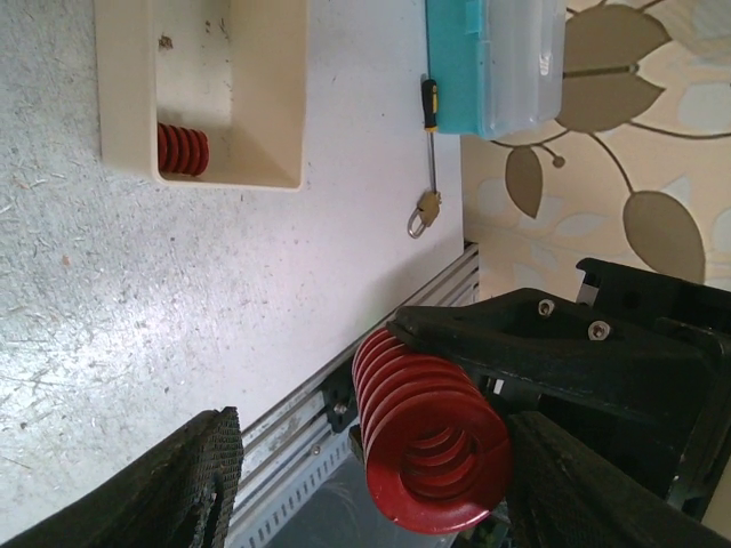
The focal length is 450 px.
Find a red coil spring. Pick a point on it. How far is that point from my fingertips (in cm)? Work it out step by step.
Where the fingertips would meet: at (375, 435), depth ≈ 9.5 cm
Red coil spring: at (438, 451), depth ≈ 9.3 cm
Forward = object depth - fingertip depth = 9.3 - 9.5 = -0.2 cm
Right of the fingertips ≈ 1.3 cm
Down from the fingertips ≈ 0.2 cm
Total distance = √(forward² + right² + down²) = √((-0.2)² + 1.3² + 0.2²) = 1.3 cm
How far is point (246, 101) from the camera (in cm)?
32.3
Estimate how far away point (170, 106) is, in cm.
29.5
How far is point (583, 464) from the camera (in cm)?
6.9
